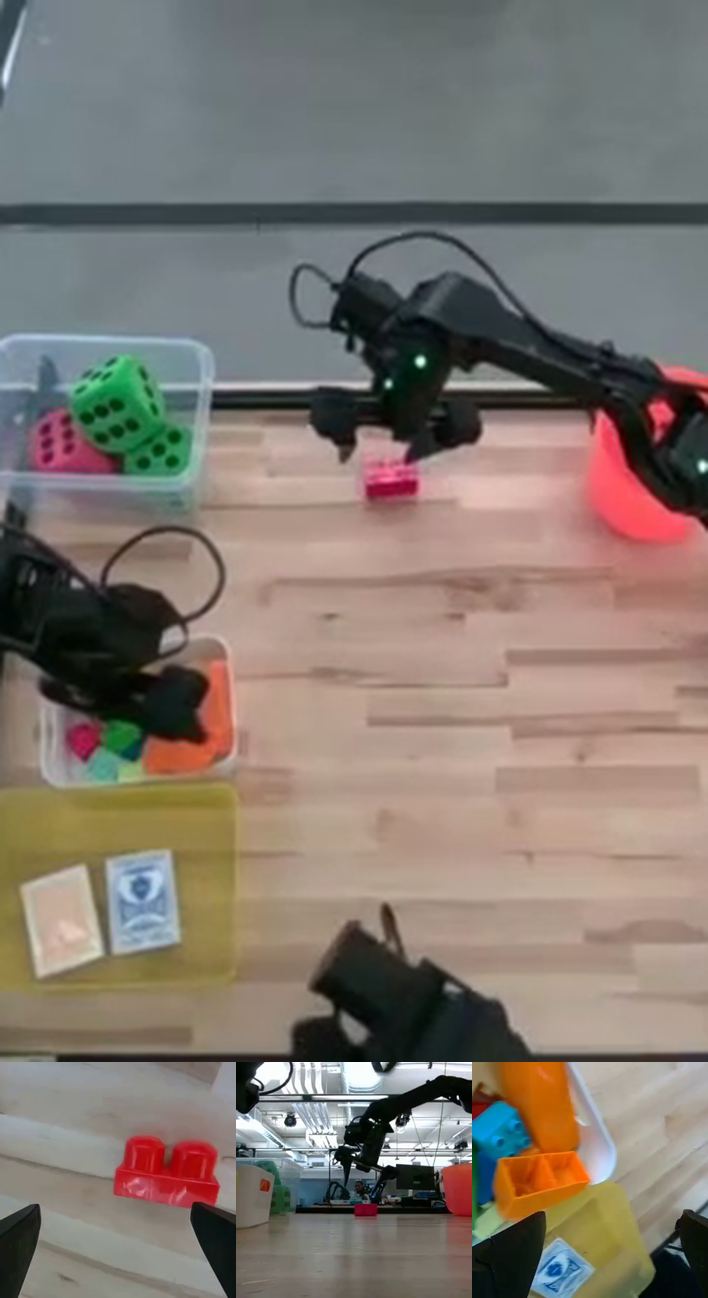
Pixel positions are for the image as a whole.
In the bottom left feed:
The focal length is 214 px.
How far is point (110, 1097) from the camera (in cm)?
15.2
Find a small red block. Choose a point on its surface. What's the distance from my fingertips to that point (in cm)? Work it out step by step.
Where the fingertips would meet: pixel (122, 1214), depth: about 10.9 cm
Small red block: pixel (166, 1174), depth: about 14.0 cm
Forward = object depth - fingertip depth = 14.0 - 10.9 = 3.1 cm
Right of the fingertips: about 3.2 cm
Down from the fingertips: about -2.1 cm
Total distance = sqrt(forward^2 + right^2 + down^2) = sqrt(3.1^2 + 3.2^2 + (-2.1)^2) = 4.9 cm
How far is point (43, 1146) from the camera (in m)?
0.19
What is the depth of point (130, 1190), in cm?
14.3
